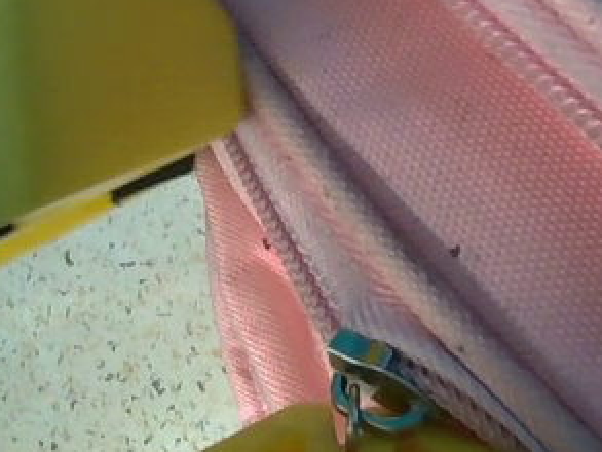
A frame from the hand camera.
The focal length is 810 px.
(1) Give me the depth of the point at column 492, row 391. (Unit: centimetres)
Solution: Depth: 7.8 centimetres.
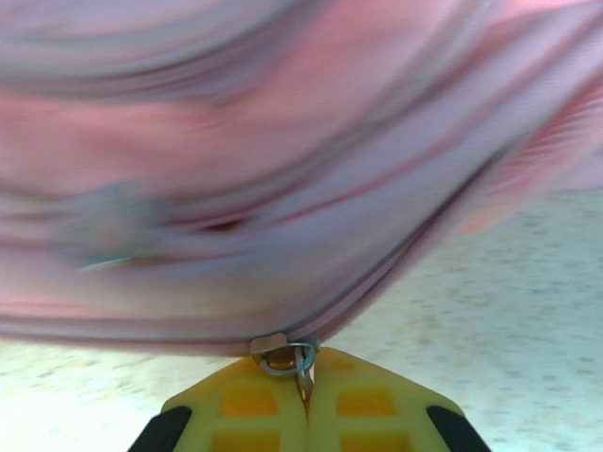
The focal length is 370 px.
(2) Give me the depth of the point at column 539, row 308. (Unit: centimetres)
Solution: Depth: 16.3 centimetres.
